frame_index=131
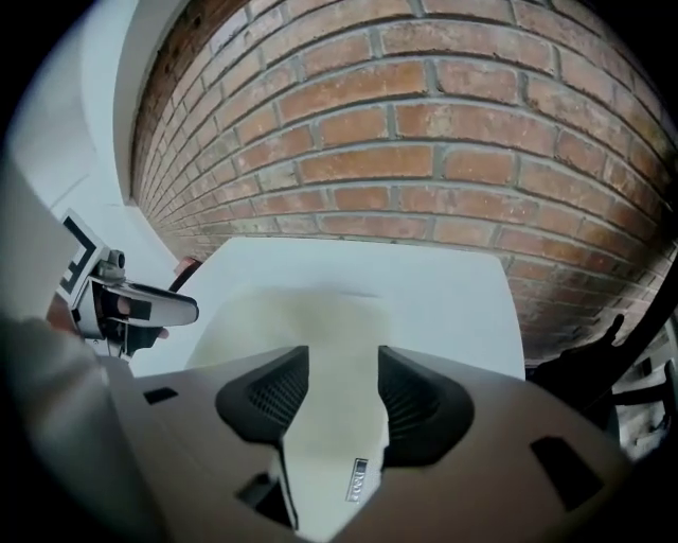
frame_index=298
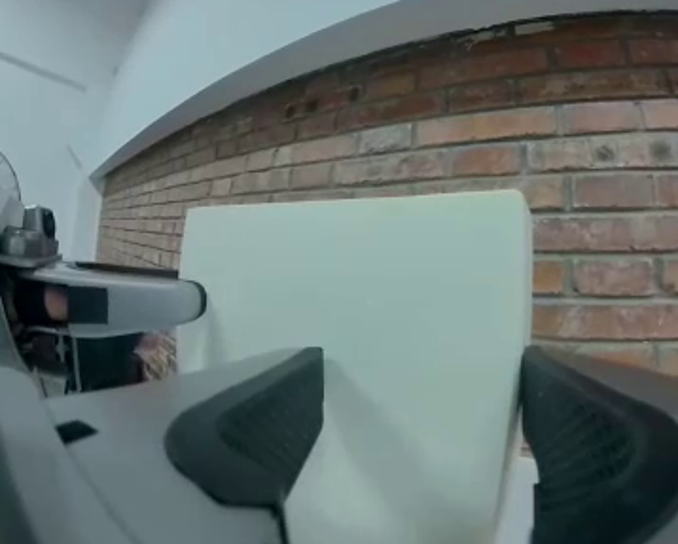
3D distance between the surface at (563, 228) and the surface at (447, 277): 349 millimetres
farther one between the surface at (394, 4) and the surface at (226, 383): The surface at (394, 4)
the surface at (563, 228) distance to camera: 307 millimetres
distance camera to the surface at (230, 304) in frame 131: 313 millimetres
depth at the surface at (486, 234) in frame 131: 221 millimetres
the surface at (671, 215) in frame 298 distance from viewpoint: 210 millimetres
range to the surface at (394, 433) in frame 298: 100 millimetres
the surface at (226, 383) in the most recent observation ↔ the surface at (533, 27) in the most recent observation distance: 589 millimetres
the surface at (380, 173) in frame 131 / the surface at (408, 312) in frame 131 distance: 220 millimetres
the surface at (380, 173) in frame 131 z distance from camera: 230 millimetres
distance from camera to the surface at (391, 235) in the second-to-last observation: 308 millimetres
